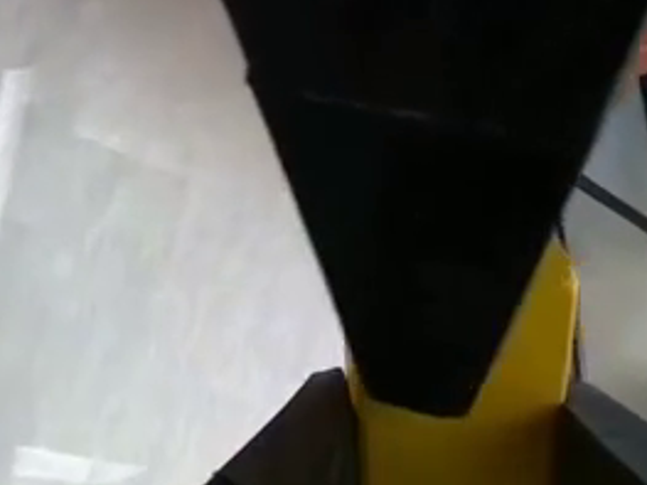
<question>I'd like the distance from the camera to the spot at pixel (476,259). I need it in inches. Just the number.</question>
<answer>2.6</answer>
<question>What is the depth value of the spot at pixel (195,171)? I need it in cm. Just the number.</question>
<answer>29.8</answer>
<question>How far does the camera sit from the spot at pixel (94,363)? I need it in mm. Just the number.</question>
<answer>242</answer>
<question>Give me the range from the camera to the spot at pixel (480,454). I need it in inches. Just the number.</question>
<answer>3.6</answer>
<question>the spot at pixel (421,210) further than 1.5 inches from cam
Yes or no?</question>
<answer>yes</answer>
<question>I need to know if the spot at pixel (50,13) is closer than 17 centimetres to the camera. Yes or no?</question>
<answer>no</answer>
